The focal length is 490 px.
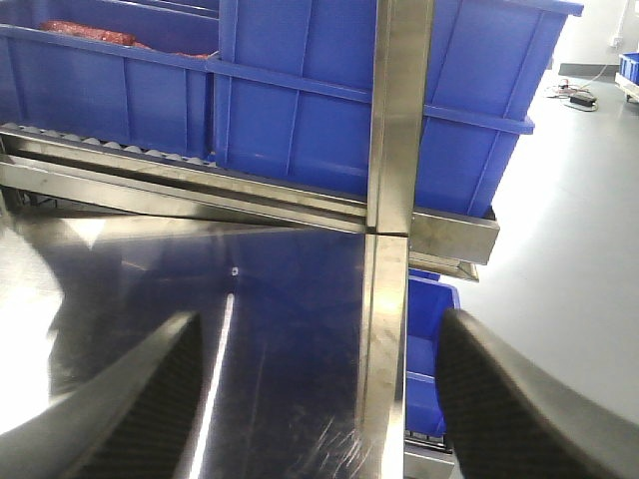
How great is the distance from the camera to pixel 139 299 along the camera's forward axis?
0.57m

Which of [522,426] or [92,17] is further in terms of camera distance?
[92,17]

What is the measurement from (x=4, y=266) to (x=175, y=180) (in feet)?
0.85

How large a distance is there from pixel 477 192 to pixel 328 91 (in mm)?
275

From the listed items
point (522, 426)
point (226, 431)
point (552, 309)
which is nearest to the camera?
point (522, 426)

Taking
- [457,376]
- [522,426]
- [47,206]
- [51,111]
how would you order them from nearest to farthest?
[522,426]
[457,376]
[47,206]
[51,111]

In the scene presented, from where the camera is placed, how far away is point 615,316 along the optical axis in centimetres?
163.3

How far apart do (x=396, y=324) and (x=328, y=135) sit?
334mm

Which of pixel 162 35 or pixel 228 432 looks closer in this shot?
pixel 228 432

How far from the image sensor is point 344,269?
62.6cm

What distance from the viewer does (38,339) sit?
508mm

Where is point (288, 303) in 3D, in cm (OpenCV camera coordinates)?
(-3.6, 9.2, 56.5)

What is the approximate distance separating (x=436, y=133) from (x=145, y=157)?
1.472ft

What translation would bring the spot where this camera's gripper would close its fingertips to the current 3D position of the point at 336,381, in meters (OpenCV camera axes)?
(0.016, 0.119, 0.344)

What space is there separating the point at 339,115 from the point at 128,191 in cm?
33.9

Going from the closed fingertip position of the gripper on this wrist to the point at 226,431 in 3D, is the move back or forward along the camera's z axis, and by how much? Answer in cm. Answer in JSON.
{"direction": "forward", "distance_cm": 29.6}

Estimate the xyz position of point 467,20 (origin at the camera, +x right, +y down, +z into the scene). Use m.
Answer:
(0.191, -0.262, 0.641)

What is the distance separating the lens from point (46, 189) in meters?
0.77

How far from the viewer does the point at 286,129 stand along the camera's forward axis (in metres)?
0.76

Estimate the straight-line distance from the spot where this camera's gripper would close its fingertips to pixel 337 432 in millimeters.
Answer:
331

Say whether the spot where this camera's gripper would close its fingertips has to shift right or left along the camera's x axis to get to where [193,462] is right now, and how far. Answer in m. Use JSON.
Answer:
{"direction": "left", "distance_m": 0.100}

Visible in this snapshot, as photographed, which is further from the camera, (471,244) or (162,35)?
(162,35)

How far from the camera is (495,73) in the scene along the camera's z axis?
26.45 inches

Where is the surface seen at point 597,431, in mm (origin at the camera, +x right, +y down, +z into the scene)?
(39, 29, 70)

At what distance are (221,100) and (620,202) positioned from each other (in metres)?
2.26

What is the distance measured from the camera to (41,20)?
104.7 cm

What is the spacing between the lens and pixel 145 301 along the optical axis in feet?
1.85
